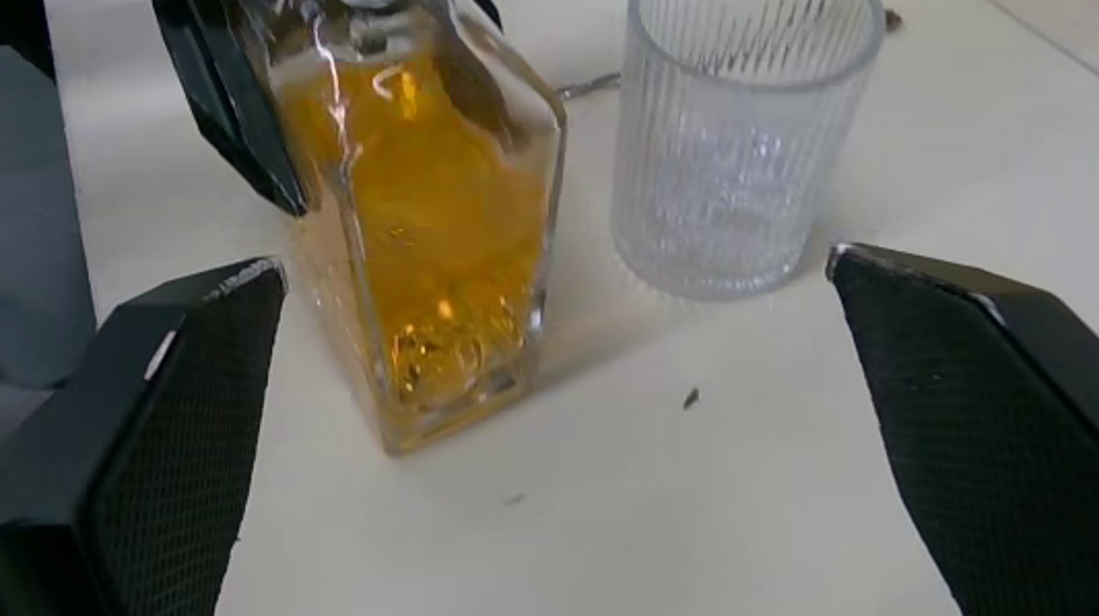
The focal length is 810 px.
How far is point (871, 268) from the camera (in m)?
0.10
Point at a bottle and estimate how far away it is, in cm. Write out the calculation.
Position in the image: (421, 128)
Opposite edges: (289, 155), (543, 82)
Size in the image = √((543 − 289)² + (155 − 82)²) = 264 px
True size ≈ 5.9 cm
Distance from the camera = focal length × true size / size in the image = 810 × 5.9 / 264 = 18.1 cm
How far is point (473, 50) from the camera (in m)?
0.17
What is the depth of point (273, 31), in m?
0.18
